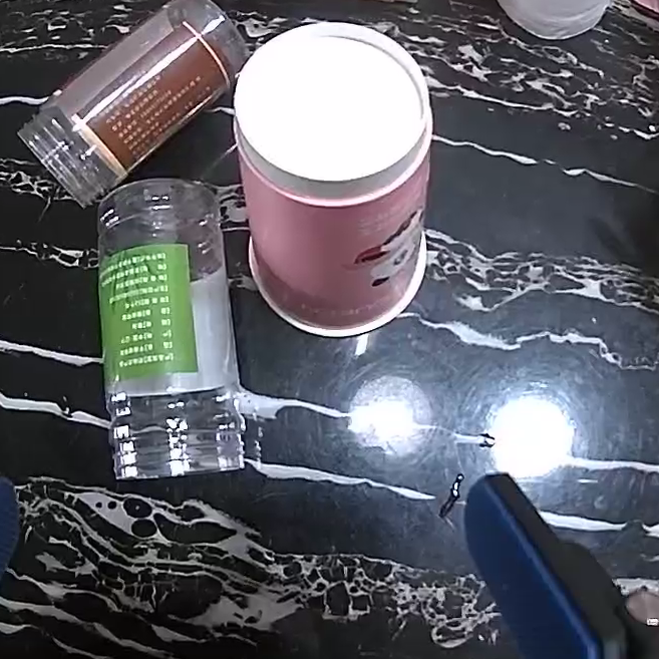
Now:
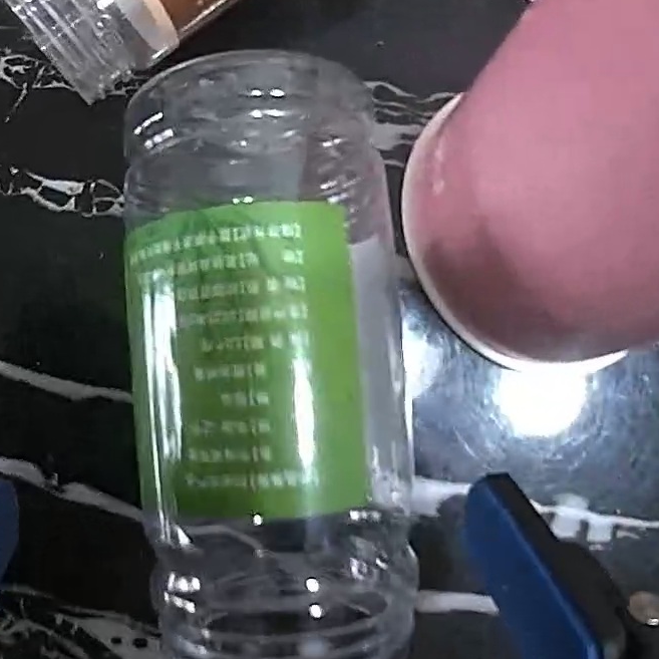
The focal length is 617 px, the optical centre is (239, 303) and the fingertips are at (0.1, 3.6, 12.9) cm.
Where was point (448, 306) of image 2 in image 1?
[273, 301]
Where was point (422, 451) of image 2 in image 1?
[263, 382]
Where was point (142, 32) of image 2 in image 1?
[107, 170]
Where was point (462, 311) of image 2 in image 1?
[278, 303]
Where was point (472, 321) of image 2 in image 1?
[283, 308]
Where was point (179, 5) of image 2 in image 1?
[124, 156]
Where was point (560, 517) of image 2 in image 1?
[353, 420]
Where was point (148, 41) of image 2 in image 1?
[111, 175]
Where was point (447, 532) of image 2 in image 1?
[280, 427]
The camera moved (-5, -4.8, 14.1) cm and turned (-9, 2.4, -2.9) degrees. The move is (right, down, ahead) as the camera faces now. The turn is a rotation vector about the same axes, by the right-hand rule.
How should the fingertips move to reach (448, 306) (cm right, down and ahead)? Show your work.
In image 1: (273, 301)
Lens distortion: small
Corrected for the turn = (273, 301) rotated by (9, -2.4, 2.9) degrees = (250, 204)
Disparity in x = 250 − 448 = -198 px
Pixels from centre = 250 − 239 = 11 px
Depth = (focal length × move right − pixels from centre × move ahead) ÷ disparity = (617 × (-5) − 11 × 14.1) ÷ (-198) = (-3085 − 155.1) ÷ (-198) = -3240.1 ÷ (-198) = 16.4 cm
Right of the camera ≈ 5.8 cm
Down from the camera ≈ 0.1 cm
From the fingertips = (right, down, depth) − fingertips = (5.8, 0.1, 16.4) − (0.1, 3.6, 12.9) = (5.7, -3.5, 3.5) cm
Is that point where the fingertips would close? no
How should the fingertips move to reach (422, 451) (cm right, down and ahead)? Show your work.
In image 1: (263, 382)
Lens distortion: small
Corrected for the turn = (263, 382) rotated by (9, -2.4, 2.9) degrees = (235, 285)
Disparity in x = 235 − 422 = -187 px
Pixels from centre = 235 − 239 = -4 px
Depth = (focal length × move right − pixels from centre × move ahead) ÷ disparity = (617 × (-5) − (-4) × 14.1) ÷ (-187) = (-3085 − (-56.4)) ÷ (-187) = -3028.6 ÷ (-187) = 16.2 cm
Right of the camera ≈ 5.0 cm
Down from the camera ≈ 4.1 cm
From the fingertips = (right, down, depth) − fingertips = (5.0, 4.1, 16.2) − (0.1, 3.6, 12.9) = (4.9, 0.5, 3.3) cm
Is that point where the fingertips would close? no
